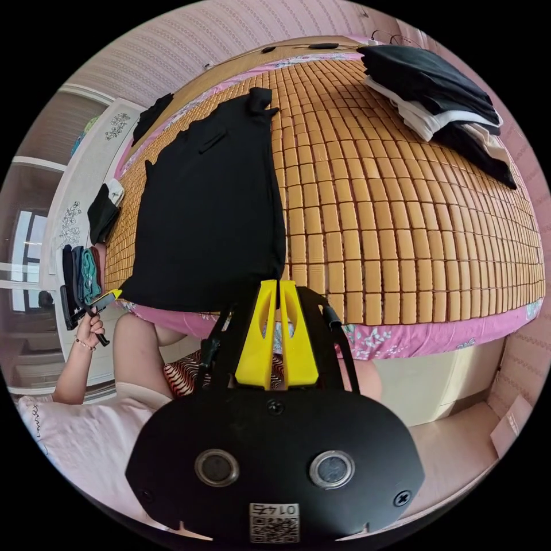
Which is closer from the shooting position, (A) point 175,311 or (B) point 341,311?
(B) point 341,311

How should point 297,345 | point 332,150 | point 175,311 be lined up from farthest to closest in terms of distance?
1. point 175,311
2. point 332,150
3. point 297,345

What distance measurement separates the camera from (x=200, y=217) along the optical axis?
0.953 feet

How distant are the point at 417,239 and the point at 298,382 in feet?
0.810

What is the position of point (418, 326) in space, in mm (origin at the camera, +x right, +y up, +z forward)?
(200, -62, 172)

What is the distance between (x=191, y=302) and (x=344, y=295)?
28.6 cm

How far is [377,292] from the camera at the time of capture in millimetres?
197

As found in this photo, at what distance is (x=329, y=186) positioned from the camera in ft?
0.726

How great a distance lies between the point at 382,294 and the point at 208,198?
1.142ft

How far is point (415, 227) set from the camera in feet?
0.573

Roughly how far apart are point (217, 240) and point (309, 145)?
247 millimetres

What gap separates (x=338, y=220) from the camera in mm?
217

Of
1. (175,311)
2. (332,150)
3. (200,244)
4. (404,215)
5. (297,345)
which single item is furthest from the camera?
(175,311)

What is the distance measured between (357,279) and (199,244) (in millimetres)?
285

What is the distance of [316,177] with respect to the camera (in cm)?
23.0

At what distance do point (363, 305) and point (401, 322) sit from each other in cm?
6.3

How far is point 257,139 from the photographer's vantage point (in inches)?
9.91

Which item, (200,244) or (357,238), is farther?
(200,244)

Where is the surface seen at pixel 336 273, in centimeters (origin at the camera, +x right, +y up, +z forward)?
(8.3, 1.3, 21.8)

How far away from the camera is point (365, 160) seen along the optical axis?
0.198m

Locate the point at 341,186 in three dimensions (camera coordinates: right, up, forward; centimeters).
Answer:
(10.0, 14.9, 21.5)

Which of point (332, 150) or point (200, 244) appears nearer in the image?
point (332, 150)

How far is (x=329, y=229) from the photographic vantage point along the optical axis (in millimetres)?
222
